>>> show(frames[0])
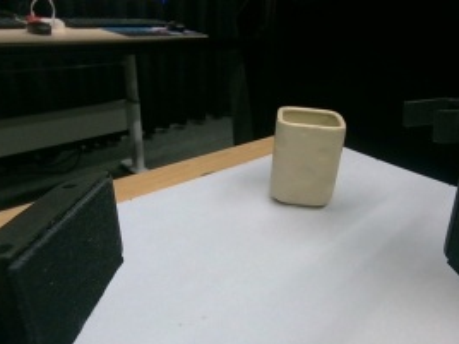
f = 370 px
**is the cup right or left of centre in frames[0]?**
Right

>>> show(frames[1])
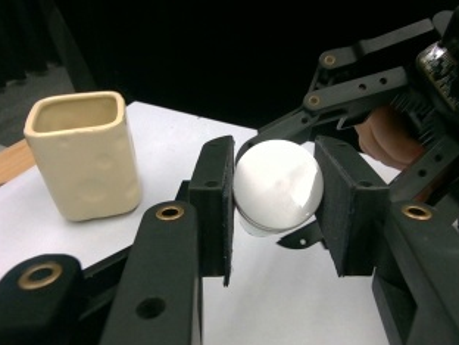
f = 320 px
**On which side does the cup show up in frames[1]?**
Left

